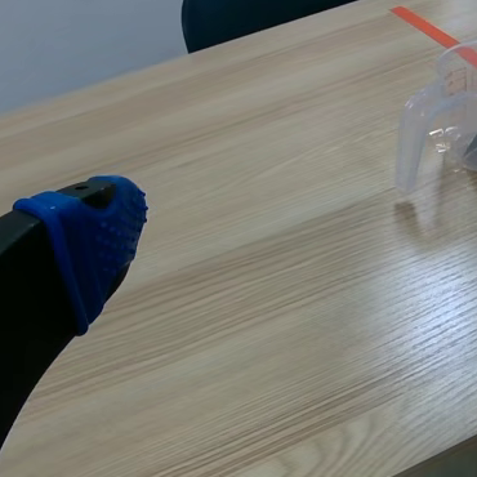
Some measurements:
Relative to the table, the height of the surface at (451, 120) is six centimetres.
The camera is thirty centimetres above the table.
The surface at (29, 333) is twenty-three centimetres above the table.
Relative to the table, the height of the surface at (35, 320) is twenty-three centimetres.
